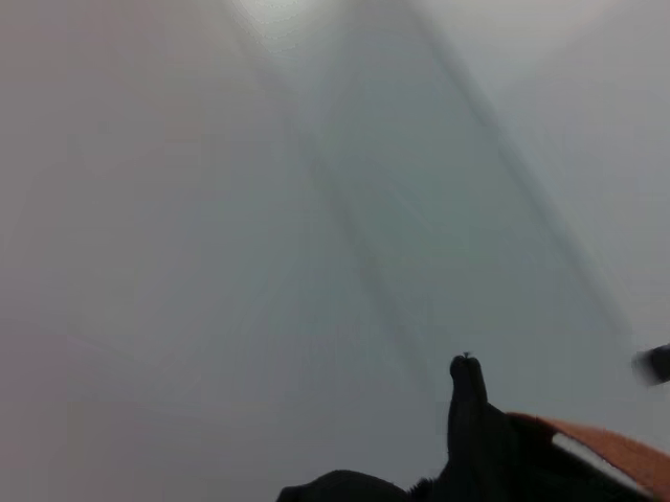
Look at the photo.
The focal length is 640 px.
Depth-wise, the point at <69, 157> or the point at <312, 134>: which comes first?
the point at <69, 157>
Distance from camera: which is greater, the point at <156, 414> or the point at <638, 83>?
the point at <638, 83>
depth of the point at <187, 479>
approx. 48 centimeters
